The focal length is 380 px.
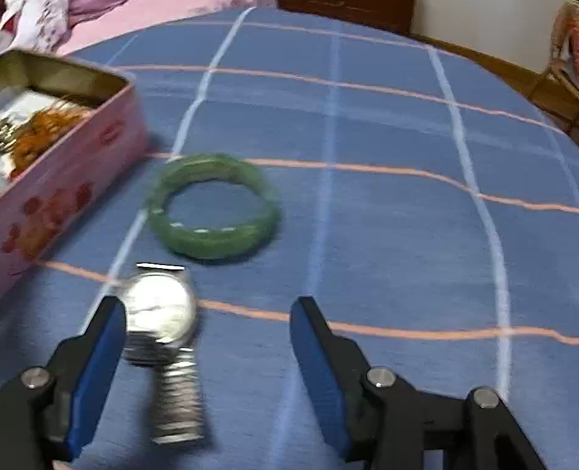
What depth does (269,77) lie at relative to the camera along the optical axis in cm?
25.9

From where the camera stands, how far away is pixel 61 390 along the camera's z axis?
64 millimetres

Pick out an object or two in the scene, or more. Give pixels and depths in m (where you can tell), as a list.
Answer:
- open pink tin [67, 214]: 0.171 m
- silver wristwatch [162, 331]: 0.139 m
- green bangle [214, 206]

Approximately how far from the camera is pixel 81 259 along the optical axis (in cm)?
16.5

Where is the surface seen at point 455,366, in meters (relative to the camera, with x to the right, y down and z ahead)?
(0.074, 0.056, 0.145)

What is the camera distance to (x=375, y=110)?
0.243 m

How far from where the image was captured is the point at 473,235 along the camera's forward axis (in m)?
0.183

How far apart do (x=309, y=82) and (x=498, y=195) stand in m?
0.151

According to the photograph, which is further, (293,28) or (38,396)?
(293,28)

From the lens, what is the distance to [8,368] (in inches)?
4.92

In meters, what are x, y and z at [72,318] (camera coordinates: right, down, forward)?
(-0.095, 0.040, 0.146)

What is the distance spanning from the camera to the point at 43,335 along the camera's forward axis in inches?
5.44

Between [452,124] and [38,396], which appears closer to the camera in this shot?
[38,396]

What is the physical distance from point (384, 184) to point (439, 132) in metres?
0.073

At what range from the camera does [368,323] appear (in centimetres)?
15.7

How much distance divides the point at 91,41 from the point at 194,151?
66.0 centimetres

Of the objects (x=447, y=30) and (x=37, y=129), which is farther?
(x=447, y=30)

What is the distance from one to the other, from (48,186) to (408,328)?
0.178 meters
